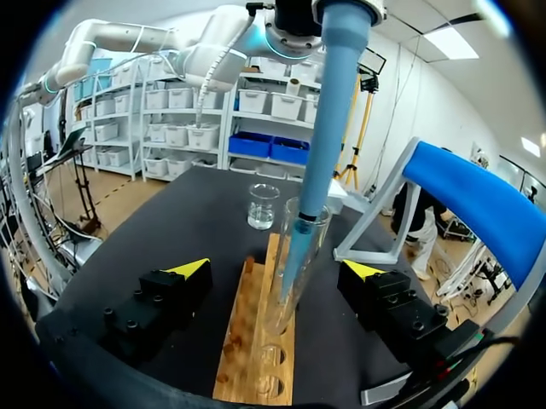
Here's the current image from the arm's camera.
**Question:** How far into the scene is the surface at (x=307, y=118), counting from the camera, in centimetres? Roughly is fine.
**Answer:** Estimated at 160 cm.

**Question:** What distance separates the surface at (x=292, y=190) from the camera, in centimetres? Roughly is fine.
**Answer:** That's 61 cm.

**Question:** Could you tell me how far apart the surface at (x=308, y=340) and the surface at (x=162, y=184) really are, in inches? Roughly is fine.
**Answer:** I'd say 94 in.

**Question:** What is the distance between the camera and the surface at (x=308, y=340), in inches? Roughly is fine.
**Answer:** I'd estimate 7 in.

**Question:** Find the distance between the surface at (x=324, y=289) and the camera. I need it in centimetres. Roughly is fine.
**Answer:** Approximately 27 cm.

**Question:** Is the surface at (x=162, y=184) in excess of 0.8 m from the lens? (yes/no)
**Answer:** Yes.

